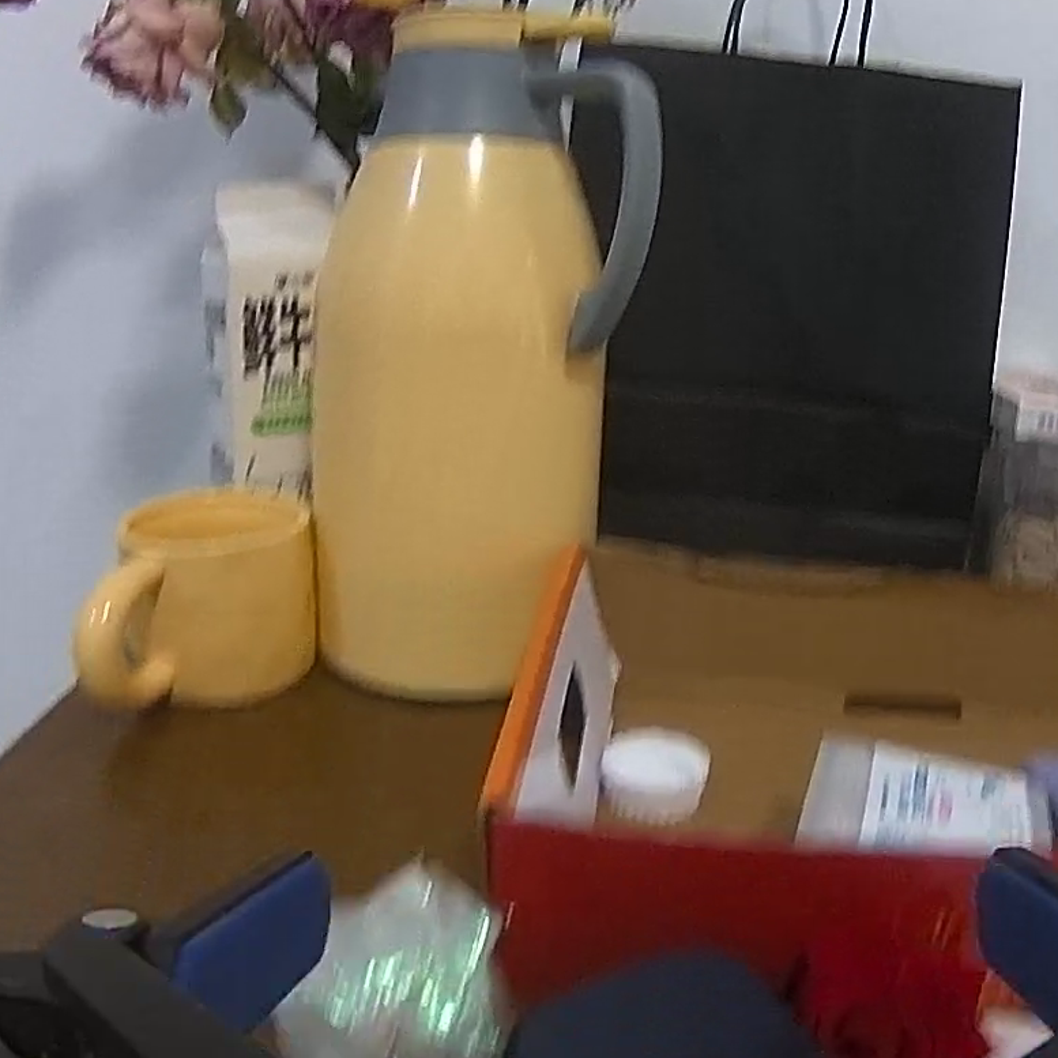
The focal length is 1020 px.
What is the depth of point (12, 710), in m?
0.772
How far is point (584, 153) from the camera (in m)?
0.529
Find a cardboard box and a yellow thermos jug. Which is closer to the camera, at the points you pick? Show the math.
Cardboard box: at (755, 658), depth ≈ 48.0 cm
Yellow thermos jug: at (467, 301), depth ≈ 40.7 cm
Depths: 40.7 < 48.0
Answer: yellow thermos jug
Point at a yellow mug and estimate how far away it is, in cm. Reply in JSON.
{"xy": [202, 614], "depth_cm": 42.2}
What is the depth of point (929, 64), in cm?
59.8
